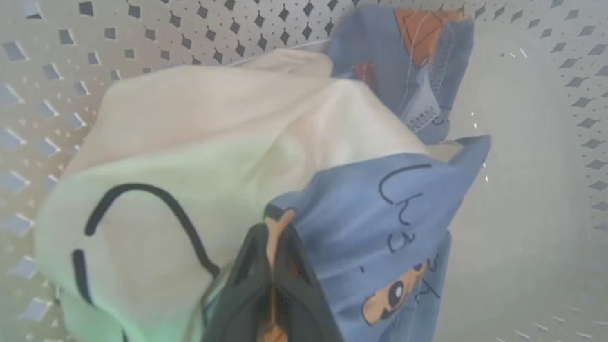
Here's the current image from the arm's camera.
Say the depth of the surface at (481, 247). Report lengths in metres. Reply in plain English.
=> The surface at (481, 247) has a depth from the camera of 0.212 metres.
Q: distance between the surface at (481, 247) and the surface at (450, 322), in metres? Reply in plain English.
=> The estimated distance from the surface at (450, 322) to the surface at (481, 247) is 0.048 metres.
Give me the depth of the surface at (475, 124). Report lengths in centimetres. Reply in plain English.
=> The surface at (475, 124) lies at roughly 20.6 centimetres from the camera.
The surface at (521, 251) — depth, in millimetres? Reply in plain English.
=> From the lens, the surface at (521, 251) is about 212 millimetres away.
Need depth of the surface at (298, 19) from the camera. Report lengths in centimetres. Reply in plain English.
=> The z-distance from the camera to the surface at (298, 19) is 15.2 centimetres.
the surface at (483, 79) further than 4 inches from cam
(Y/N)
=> Y
